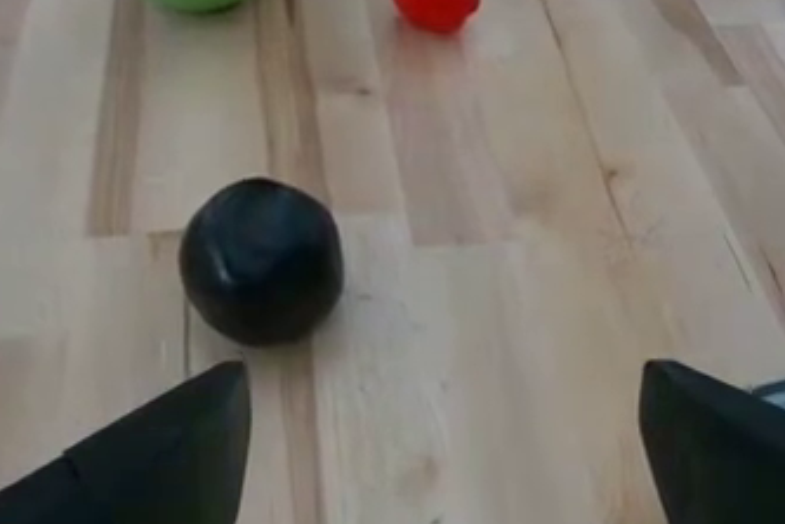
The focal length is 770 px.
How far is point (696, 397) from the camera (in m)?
0.092
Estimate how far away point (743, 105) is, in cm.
36.2
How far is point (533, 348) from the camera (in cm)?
28.0
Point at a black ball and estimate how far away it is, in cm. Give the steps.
Position in the image: (262, 249)
Opposite edges: (206, 204), (322, 321)
Span in the image = sqrt((322 - 206)^2 + (321 - 204)^2) = 165 px
Actual span: about 5.6 cm
Depth = focal length * actual span / span in the image = 770 * 5.6 / 165 = 26.1 cm
